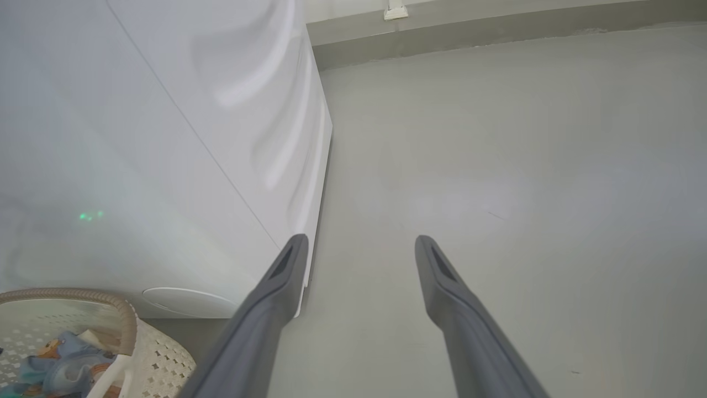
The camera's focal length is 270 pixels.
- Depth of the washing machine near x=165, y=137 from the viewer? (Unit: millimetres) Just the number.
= 161
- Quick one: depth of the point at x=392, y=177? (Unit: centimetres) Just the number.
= 52.2
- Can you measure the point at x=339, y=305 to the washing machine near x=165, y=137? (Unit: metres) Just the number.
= 0.305
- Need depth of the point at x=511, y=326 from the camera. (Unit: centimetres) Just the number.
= 32.8
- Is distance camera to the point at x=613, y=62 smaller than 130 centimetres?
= yes
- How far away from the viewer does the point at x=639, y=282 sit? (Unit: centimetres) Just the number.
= 32.8
